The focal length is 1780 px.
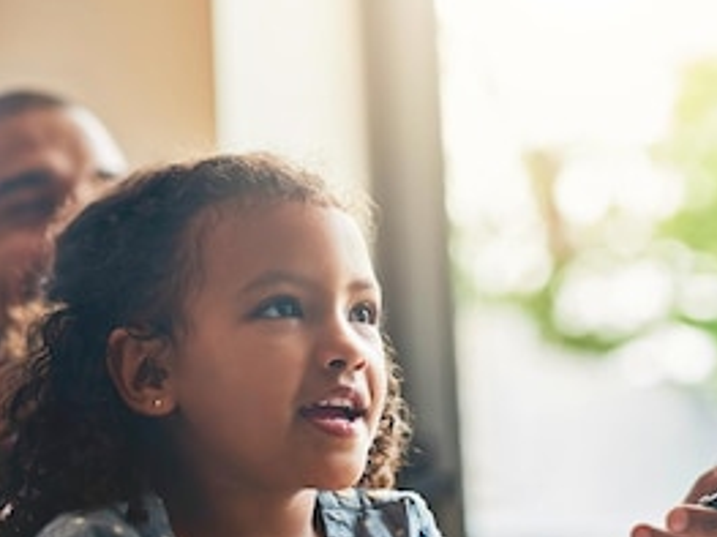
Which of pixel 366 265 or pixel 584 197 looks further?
pixel 584 197

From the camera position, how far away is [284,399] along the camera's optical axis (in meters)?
0.67

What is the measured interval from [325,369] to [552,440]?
100 centimetres

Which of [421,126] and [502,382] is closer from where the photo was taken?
[421,126]

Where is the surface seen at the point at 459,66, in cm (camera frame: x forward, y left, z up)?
(105, -6, 12)

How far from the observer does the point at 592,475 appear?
1576 millimetres

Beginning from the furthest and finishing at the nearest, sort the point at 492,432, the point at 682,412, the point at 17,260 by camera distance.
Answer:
the point at 682,412 → the point at 492,432 → the point at 17,260

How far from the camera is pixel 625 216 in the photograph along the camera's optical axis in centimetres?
132

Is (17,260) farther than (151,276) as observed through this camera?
Yes

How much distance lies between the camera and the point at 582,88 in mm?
1159

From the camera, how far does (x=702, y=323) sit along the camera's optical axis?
1.45 metres

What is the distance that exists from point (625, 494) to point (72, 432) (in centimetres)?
91

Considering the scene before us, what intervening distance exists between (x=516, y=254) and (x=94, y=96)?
1.00ft

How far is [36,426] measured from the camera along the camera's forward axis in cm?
72

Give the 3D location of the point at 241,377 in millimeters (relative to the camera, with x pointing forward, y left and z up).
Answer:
(673, 44, -41)

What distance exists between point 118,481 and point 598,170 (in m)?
0.59

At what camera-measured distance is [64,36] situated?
1.20m

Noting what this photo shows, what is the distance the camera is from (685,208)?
1.34 metres

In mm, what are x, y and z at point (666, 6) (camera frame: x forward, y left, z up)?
(1142, -196, 167)

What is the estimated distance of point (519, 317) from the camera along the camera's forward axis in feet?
5.35

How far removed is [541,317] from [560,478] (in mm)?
154

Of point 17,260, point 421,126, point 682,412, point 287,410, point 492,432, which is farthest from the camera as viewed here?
point 682,412

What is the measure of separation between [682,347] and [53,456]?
3.05 ft
